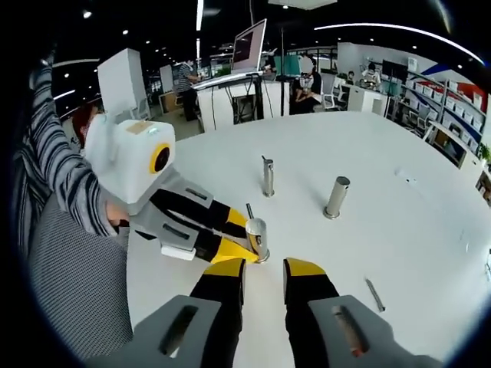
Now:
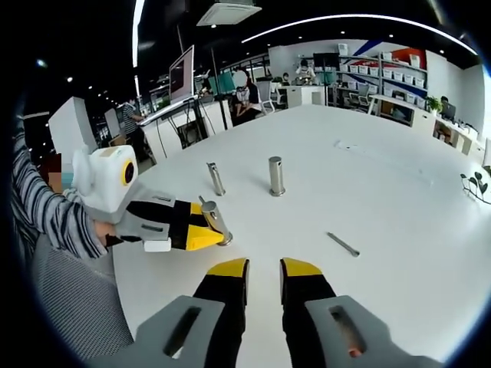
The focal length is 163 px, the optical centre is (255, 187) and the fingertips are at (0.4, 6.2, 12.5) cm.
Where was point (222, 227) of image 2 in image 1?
[263, 248]
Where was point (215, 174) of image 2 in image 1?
[269, 173]
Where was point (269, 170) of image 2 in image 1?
[332, 190]
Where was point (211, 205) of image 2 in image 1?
[259, 225]
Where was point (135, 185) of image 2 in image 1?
[167, 171]
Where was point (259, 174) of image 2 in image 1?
[318, 188]
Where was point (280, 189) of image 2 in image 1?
[335, 212]
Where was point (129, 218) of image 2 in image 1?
[150, 212]
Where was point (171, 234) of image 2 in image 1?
[197, 246]
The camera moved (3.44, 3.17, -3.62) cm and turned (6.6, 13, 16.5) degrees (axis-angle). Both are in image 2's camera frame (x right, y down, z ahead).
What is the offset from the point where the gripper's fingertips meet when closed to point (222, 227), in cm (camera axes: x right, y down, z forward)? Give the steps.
Same point in image 1: (263, 248)
Lens distortion: small
Without the rotation = (263, 248) rotated by (-6.6, -13, -16.5) degrees = (247, 271)
Parallax in y = 271 - 227 = 44 px
Pixels from centre = 271 - 187 = 84 px
Depth = (focal length · move down - pixels from centre · move ahead) / parallax = (163 · 3.17 - 84 · (-3.62)) / 44 = (516.71 - (-304.08)) / 44 = 820.79 / 44 = 18.7 cm
Right of the camera ≈ -4.0 cm
Down from the camera ≈ 4.7 cm
Offset = (right, down, depth) - fingertips = (-4.0, 4.7, 18.7) - (0.4, 6.2, 12.5) = (-4.4, -1.5, 6.2) cm
Would closing now pinch that exact spot? no
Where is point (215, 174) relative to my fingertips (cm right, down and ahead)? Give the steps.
Same point in image 1: (269, 173)
Lens distortion: small
Without the rotation = (269, 173) rotated by (-6.6, -13, -16.5) degrees = (230, 194)
Parallax in y = 194 - 174 = 20 px
Pixels from centre = 194 - 187 = 7 px
Depth = (focal length · move down - pixels from centre · move ahead) / parallax = (163 · 3.17 - 7 · (-3.62)) / 20 = (516.71 - (-25.34)) / 20 = 542.05 / 20 = 27.1 cm
Right of the camera ≈ -6.9 cm
Down from the camera ≈ -2.2 cm
Offset = (right, down, depth) - fingertips = (-6.9, -2.2, 27.1) - (0.4, 6.2, 12.5) = (-7.3, -8.4, 14.6) cm
Would closing now pinch that exact spot? no
